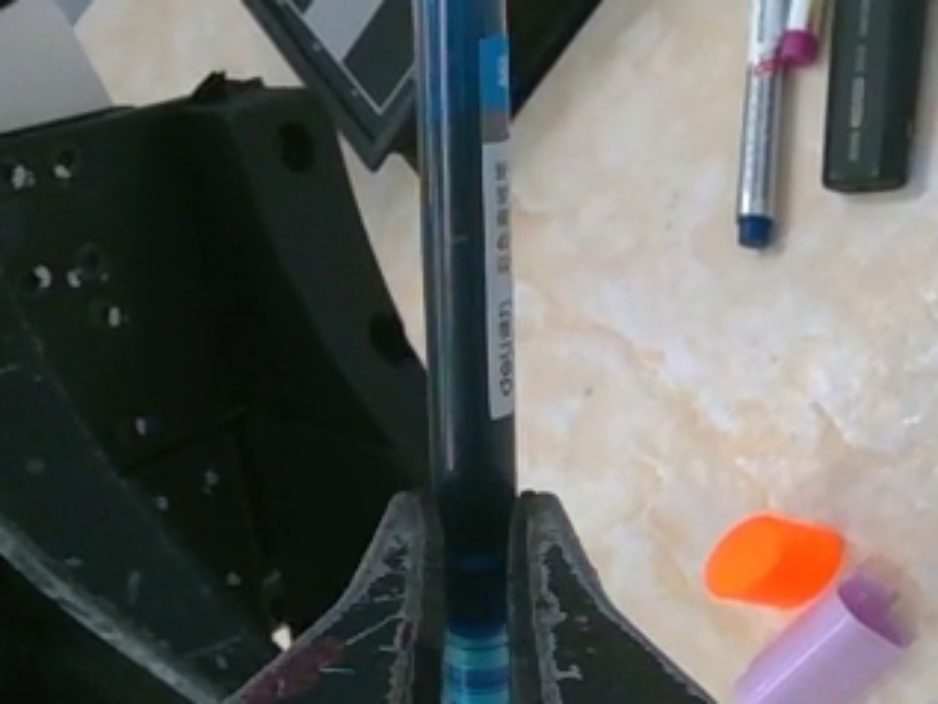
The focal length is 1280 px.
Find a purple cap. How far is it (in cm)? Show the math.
Pixel: (824, 661)
Edges: (792, 625), (864, 696)
Size in the image = √((864 − 792)² + (696 − 625)²) = 101 px
Actual size ≈ 2.5 cm
Distance from the camera = focal length × actual size / size in the image = 1280 × 2.5 / 101 = 31.7 cm
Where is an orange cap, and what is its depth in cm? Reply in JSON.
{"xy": [770, 569], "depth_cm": 31.4}
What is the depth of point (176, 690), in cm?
15.2
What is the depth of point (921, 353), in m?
0.333
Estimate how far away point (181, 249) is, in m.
0.192
